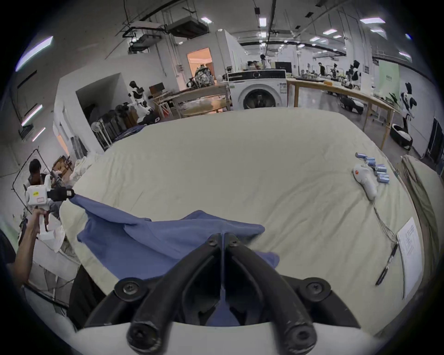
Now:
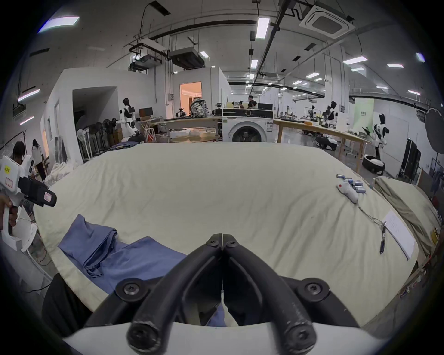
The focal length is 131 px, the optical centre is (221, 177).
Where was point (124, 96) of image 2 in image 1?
[131, 79]
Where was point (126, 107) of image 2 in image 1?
[134, 89]
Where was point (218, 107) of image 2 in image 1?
[228, 71]
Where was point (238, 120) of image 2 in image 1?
[246, 83]
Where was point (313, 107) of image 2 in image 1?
[335, 65]
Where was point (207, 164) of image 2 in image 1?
[202, 144]
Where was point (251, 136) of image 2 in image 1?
[266, 99]
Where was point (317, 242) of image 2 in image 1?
[298, 256]
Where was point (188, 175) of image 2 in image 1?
[180, 161]
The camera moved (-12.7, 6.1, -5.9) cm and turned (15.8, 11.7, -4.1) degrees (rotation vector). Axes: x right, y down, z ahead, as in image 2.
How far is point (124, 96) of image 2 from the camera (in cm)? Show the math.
Same point in image 1: (131, 79)
Lens distortion: too large to triangulate
Depth by eye ≈ 346.0 cm
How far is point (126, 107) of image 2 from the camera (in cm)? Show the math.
Same point in image 1: (134, 89)
Lens distortion: too large to triangulate
Depth by eye ≈ 273.1 cm
